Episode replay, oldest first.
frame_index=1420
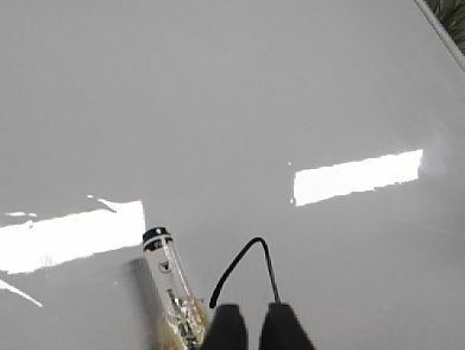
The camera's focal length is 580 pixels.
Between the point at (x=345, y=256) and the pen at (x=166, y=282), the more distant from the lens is the point at (x=345, y=256).
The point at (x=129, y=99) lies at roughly 34.2 cm from the camera.
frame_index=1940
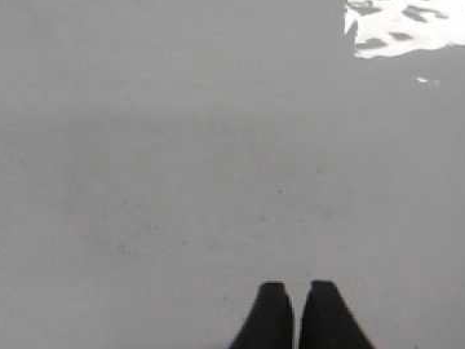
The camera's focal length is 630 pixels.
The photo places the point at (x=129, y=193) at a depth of 16.7 cm.
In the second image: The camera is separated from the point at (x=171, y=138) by 16.8 cm.
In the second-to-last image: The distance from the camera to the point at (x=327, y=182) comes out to 39.5 cm.
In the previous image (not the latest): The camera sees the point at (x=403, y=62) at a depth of 54.2 cm.
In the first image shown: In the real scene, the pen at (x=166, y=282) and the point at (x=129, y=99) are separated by 11.6 cm, point to point.
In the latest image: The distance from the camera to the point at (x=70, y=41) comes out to 17.7 cm.
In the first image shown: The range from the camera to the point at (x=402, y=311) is 37.3 cm.
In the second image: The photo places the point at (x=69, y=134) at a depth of 17.2 cm.
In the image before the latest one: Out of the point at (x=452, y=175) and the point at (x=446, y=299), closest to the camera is the point at (x=446, y=299).
